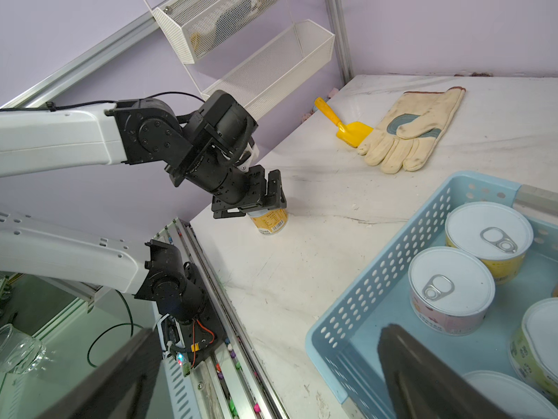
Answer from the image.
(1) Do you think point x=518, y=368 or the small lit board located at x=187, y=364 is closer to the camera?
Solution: point x=518, y=368
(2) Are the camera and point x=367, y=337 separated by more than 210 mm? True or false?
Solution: true
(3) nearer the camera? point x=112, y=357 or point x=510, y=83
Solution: point x=112, y=357
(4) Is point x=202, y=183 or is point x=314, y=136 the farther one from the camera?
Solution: point x=314, y=136
